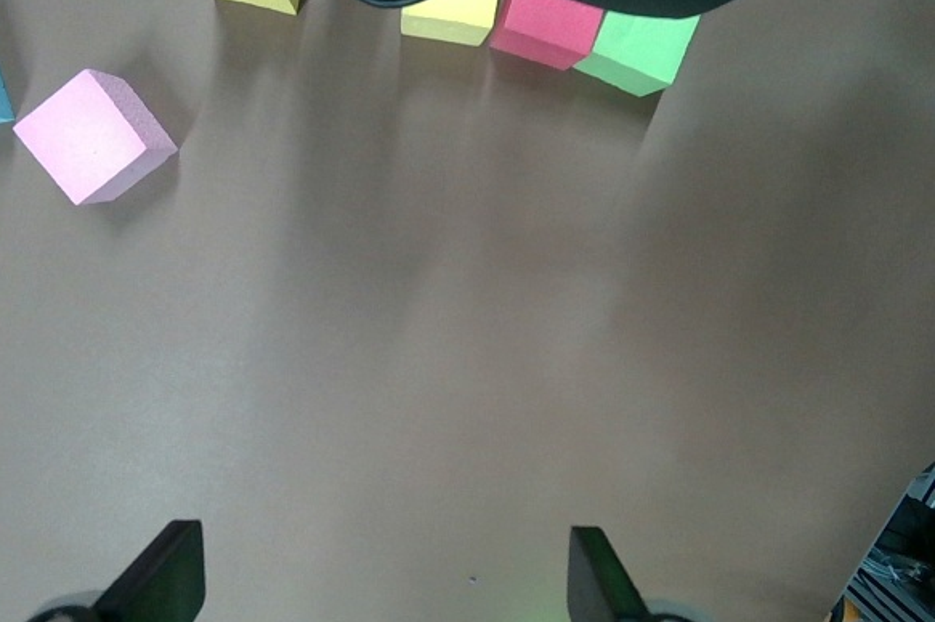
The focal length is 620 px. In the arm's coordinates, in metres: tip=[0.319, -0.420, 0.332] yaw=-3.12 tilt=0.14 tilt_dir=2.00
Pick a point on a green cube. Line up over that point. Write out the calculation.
Green cube: at (637, 53)
Going straight down, the gripper lands at: (389, 309)
Error right in the picture ≈ 0.168 m
Error up in the picture ≈ 0.179 m
Picture right, in the arm's axes = (cos(yaw), sin(yaw)) = (cos(-3.12), sin(-3.12)) = (-1.000, -0.022)
Picture up, in the arm's axes = (-sin(yaw), cos(yaw)) = (0.022, -1.000)
Move = error right · picture right + error up · picture up = 0.168 · (-1.000, -0.022) + 0.179 · (0.022, -1.000) = (-0.164, -0.183) m
New position = tip + move = (0.319, -0.420) + (-0.164, -0.183) = (0.155, -0.603) m
Length of the move = √((-0.164)² + (-0.183)²) = 0.246 m
Already lined up (within 0.02 m)? 0.246 ≥ 0.02, so no
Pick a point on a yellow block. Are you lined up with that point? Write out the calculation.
Yellow block: at (459, 13)
Going straight down, the gripper lands at: (389, 309)
Error right in the picture ≈ 0.050 m
Error up in the picture ≈ 0.203 m
Picture right, in the arm's axes = (cos(yaw), sin(yaw)) = (cos(-3.12), sin(-3.12)) = (-1.000, -0.022)
Picture up, in the arm's axes = (-sin(yaw), cos(yaw)) = (0.022, -1.000)
Move = error right · picture right + error up · picture up = 0.050 · (-1.000, -0.022) + 0.203 · (0.022, -1.000) = (-0.046, -0.204) m
New position = tip + move = (0.319, -0.420) + (-0.046, -0.204) = (0.273, -0.624) m
Length of the move = √((-0.046)² + (-0.204)²) = 0.209 m
Lined up (within 0.02 m)? 0.209 ≥ 0.02, so no
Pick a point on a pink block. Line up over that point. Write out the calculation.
Pink block: at (95, 137)
Going straight down, the gripper lands at: (389, 309)
Error right in the picture ≈ -0.185 m
Error up in the picture ≈ 0.131 m
Picture right, in the arm's axes = (cos(yaw), sin(yaw)) = (cos(-3.12), sin(-3.12)) = (-1.000, -0.022)
Picture up, in the arm's axes = (-sin(yaw), cos(yaw)) = (0.022, -1.000)
Move = error right · picture right + error up · picture up = -0.185 · (-1.000, -0.022) + 0.131 · (0.022, -1.000) = (0.188, -0.127) m
New position = tip + move = (0.319, -0.420) + (0.188, -0.127) = (0.507, -0.547) m
Length of the move = √(0.188² + (-0.127)²) = 0.227 m
Already lined up (within 0.02 m)? 0.227 ≥ 0.02, so no
